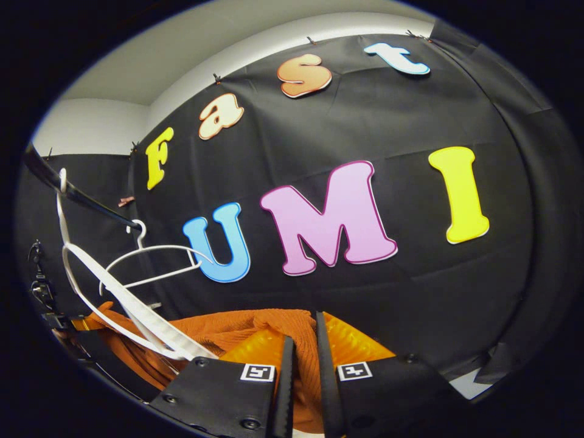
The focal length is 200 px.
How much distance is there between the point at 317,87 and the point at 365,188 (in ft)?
1.43

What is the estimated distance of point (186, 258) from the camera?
740mm

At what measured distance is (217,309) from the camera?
2.316 feet

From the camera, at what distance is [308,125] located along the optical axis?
1.732ft

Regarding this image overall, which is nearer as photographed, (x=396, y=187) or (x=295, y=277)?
(x=396, y=187)

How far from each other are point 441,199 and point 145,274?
52.40 inches

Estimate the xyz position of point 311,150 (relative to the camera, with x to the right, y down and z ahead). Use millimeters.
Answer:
(55, -224, 526)

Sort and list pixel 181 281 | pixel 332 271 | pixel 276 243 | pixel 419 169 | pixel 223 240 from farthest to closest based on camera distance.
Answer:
pixel 181 281
pixel 223 240
pixel 276 243
pixel 332 271
pixel 419 169

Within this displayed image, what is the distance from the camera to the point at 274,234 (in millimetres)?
581

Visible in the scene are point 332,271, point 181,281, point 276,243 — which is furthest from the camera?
point 181,281

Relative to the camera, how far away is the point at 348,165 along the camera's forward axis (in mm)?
476

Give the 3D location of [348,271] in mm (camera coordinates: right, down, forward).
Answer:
(154, 163, 495)

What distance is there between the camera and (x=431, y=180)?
1.280ft

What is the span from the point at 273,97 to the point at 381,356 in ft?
2.55

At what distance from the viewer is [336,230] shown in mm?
499

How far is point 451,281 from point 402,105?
601 mm

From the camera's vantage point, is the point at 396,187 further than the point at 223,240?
No

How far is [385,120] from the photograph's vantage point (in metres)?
0.44

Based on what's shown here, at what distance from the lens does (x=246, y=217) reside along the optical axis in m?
0.62

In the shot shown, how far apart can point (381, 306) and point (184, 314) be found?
0.97 meters

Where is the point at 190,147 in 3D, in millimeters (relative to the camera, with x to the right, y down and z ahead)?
(-436, -347, 693)

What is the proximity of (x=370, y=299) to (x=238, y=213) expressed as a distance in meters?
0.51
